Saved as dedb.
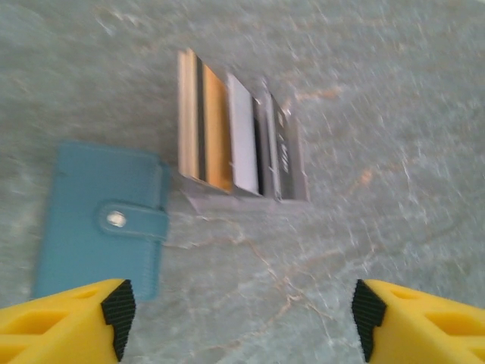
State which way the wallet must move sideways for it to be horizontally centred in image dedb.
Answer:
Right
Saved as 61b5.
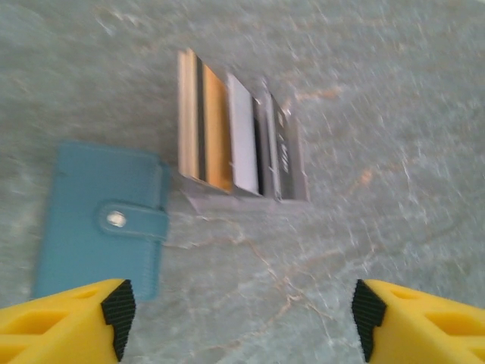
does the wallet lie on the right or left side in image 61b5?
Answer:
Left
